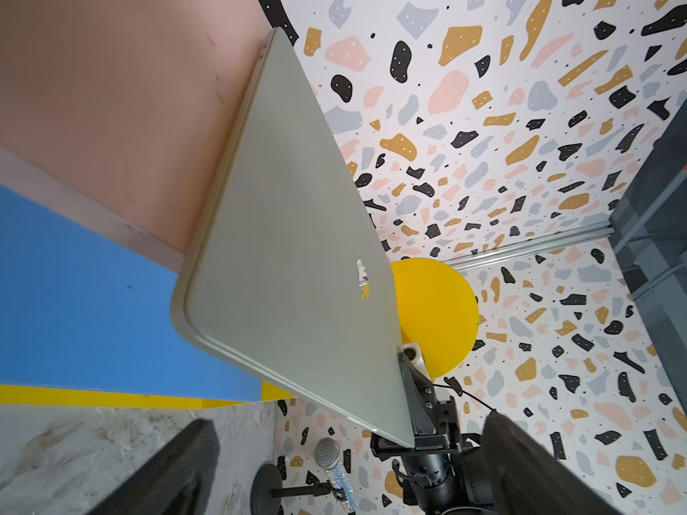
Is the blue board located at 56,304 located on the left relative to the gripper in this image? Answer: yep
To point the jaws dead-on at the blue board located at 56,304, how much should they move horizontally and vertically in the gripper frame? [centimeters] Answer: left by 27 centimeters, down by 6 centimeters
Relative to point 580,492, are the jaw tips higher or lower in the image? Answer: higher
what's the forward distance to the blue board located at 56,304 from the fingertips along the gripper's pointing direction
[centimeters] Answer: 16 centimeters
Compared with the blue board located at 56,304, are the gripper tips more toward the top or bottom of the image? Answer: bottom
